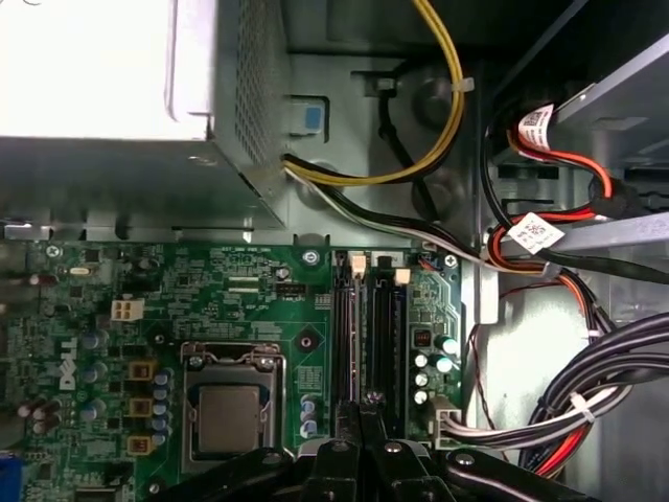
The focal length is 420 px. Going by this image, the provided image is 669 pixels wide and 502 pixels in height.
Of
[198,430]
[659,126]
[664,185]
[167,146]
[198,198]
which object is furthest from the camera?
[664,185]

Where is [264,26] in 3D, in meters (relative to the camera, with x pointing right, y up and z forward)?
(-0.022, 0.075, 0.134)

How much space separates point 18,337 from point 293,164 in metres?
0.166

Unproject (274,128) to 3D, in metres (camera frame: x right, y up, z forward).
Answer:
(-0.023, 0.051, 0.164)

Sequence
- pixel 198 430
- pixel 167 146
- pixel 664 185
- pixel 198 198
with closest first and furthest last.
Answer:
pixel 167 146 → pixel 198 198 → pixel 198 430 → pixel 664 185

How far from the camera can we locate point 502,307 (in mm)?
231

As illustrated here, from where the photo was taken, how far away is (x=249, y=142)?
0.361ft

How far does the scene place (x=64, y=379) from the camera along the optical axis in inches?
8.24

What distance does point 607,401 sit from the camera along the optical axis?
15.8cm

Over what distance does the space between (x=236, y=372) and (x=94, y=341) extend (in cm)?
7.4

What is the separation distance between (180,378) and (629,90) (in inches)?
8.69

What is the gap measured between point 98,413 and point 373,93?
223 mm

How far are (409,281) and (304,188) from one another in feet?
0.247

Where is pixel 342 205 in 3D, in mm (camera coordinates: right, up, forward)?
(5, 26, 207)

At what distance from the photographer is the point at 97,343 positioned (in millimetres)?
209

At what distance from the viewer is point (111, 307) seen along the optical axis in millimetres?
211

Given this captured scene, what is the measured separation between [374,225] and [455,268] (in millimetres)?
48

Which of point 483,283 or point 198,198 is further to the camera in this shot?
point 483,283

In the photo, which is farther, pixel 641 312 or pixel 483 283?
pixel 483 283

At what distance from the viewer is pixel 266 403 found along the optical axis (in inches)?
8.13

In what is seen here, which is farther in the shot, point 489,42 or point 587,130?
point 489,42

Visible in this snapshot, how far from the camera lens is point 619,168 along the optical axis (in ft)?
0.738

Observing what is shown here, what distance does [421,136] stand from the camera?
0.230 metres
